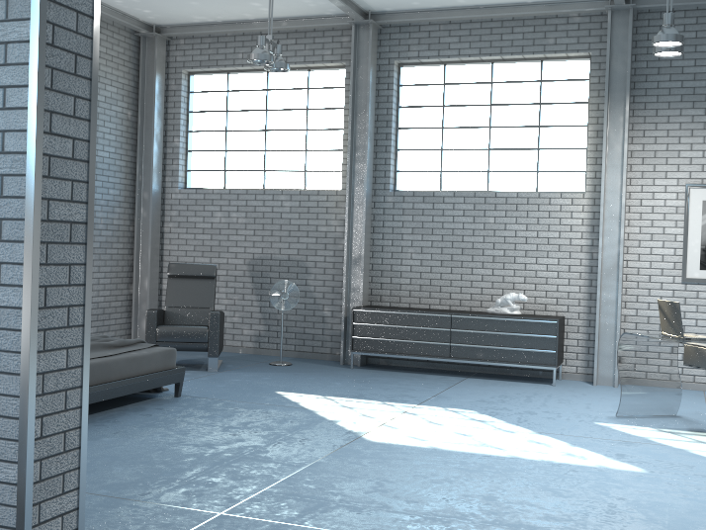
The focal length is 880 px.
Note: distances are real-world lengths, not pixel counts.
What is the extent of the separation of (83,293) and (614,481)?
11.3 ft

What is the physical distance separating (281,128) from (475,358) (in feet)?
12.4

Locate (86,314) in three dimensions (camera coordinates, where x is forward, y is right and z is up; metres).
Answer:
(3.10, -0.94, -0.18)

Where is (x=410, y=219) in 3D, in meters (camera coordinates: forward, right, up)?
(10.00, 0.66, 0.52)

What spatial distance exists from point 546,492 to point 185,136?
7.64 metres

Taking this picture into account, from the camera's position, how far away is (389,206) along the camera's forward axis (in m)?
10.1

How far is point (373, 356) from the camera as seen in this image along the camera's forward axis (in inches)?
400

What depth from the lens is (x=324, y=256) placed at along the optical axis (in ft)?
34.0

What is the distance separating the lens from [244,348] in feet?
35.2

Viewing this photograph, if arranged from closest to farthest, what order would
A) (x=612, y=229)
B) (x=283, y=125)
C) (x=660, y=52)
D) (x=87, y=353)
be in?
(x=87, y=353), (x=660, y=52), (x=612, y=229), (x=283, y=125)

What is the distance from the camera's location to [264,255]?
10.6 metres

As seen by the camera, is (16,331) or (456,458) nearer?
(16,331)

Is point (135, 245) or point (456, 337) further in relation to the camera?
point (135, 245)

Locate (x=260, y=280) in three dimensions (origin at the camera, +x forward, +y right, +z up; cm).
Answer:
(1067, -112, -19)

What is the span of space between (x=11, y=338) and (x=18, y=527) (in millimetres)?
612

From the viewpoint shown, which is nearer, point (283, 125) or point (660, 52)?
point (660, 52)

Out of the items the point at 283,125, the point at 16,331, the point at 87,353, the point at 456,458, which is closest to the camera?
the point at 16,331

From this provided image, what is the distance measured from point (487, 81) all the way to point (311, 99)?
216cm

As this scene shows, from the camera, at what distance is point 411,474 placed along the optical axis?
5.18m

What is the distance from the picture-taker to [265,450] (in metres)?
5.66

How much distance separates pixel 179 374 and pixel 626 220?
4.87 meters

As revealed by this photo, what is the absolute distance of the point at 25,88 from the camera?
112 inches

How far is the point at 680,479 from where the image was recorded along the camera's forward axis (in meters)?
5.27
